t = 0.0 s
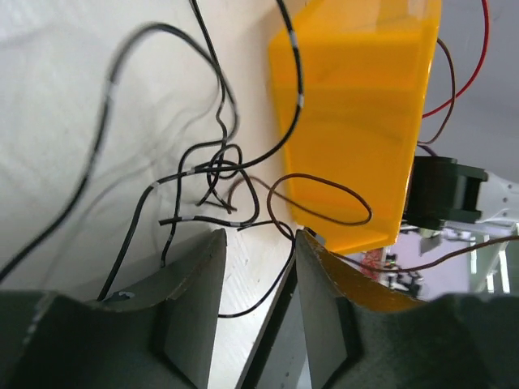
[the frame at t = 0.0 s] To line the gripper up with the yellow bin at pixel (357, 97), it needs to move 0.05 metres right.
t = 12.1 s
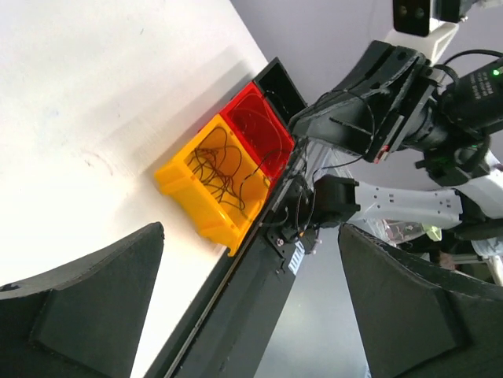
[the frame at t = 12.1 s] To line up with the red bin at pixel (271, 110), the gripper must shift right.
